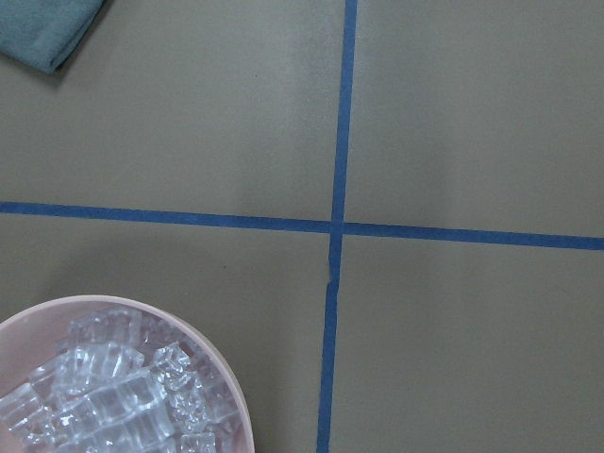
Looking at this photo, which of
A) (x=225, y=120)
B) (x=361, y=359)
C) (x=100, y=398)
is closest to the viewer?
(x=100, y=398)

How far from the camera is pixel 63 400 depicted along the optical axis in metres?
0.295

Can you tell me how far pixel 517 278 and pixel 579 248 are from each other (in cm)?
5.6

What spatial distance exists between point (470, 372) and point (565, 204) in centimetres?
15.7

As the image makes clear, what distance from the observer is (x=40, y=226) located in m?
0.370

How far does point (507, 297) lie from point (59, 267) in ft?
1.209

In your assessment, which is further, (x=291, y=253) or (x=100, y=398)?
(x=291, y=253)

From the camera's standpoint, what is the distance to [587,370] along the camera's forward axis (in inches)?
13.46

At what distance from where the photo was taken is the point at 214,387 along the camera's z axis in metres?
0.295

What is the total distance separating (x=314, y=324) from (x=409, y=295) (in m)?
0.080

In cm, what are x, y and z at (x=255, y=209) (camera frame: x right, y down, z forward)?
(-4.0, -1.3, 36.4)

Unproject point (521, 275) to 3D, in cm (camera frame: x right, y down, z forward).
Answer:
(17.5, 4.0, 35.1)

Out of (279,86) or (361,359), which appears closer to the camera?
(361,359)

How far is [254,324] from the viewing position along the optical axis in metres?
0.354

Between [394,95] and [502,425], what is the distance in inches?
10.97

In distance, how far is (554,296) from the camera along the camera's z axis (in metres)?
0.348

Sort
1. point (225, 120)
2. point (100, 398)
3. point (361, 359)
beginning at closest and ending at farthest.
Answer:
point (100, 398)
point (361, 359)
point (225, 120)

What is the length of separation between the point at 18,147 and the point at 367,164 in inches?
11.86

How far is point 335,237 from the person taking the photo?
359 mm

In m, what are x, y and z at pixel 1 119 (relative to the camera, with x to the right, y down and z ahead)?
(-0.264, -0.093, 0.380)

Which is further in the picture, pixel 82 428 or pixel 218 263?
pixel 218 263

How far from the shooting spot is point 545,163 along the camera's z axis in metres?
0.359

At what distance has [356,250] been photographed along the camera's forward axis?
0.358 metres
